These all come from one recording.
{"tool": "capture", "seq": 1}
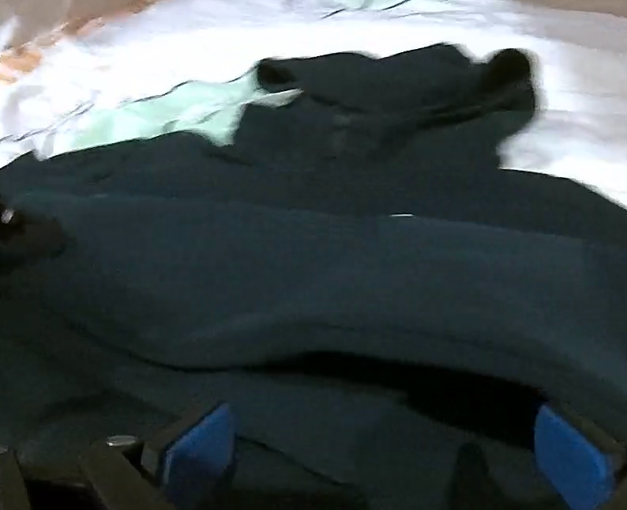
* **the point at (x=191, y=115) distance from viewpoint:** 0.50 metres
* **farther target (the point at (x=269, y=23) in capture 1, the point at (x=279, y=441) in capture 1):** The point at (x=269, y=23) in capture 1
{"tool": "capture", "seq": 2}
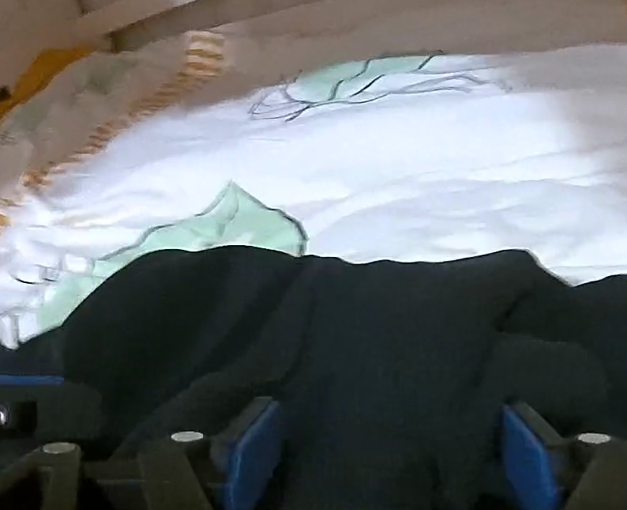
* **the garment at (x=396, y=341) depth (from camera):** 0.21 metres
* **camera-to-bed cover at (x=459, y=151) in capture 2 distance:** 0.46 metres
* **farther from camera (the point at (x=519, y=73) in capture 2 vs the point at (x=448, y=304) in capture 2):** The point at (x=519, y=73) in capture 2
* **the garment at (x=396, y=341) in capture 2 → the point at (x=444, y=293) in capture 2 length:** 0.03 metres
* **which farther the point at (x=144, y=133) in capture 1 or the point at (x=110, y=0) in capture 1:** The point at (x=110, y=0) in capture 1
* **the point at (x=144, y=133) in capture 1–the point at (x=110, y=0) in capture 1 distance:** 0.58 metres
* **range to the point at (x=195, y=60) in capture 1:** 0.60 metres
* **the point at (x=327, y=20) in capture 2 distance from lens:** 1.03 metres
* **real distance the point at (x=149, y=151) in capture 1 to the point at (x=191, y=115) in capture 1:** 0.09 metres
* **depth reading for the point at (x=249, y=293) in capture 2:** 0.25 metres
